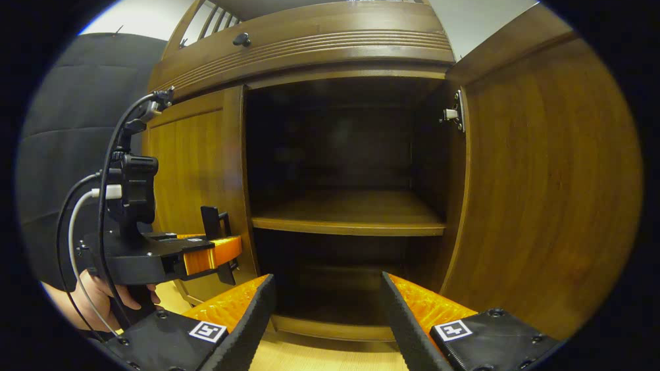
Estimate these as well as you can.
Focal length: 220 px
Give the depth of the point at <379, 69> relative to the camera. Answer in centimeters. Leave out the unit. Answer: 23.1
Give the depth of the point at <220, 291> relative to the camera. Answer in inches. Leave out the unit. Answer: 12.9
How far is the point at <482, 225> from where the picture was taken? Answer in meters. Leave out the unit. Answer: 0.171
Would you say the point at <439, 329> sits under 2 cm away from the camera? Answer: No.
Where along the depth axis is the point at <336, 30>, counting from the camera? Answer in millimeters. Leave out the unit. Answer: 215
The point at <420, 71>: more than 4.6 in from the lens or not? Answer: Yes.
